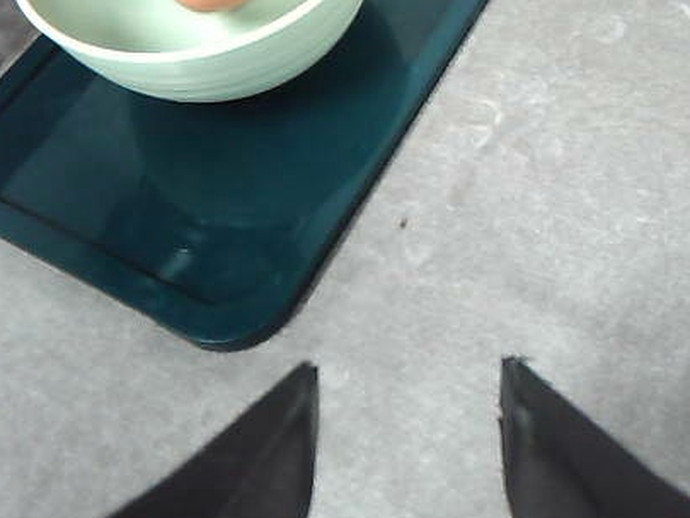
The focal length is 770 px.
Where along the depth axis is the tray located at x=358, y=135, counting from the camera?
Options: 56.0 cm | 15.0 cm | 29.0 cm
29.0 cm

Checking: how far is point x=440, y=387 from my camera right now?
Options: 46.2 cm | 25.0 cm
25.0 cm

Which sits closer to the camera, point x=505, y=450 or point x=655, y=247, in this frame?
Options: point x=505, y=450 | point x=655, y=247
point x=505, y=450

When you look at this picture and think about how far things are from the camera, which would you say is nearer, point x=530, y=239 or point x=532, y=0?
Options: point x=532, y=0 | point x=530, y=239
point x=530, y=239

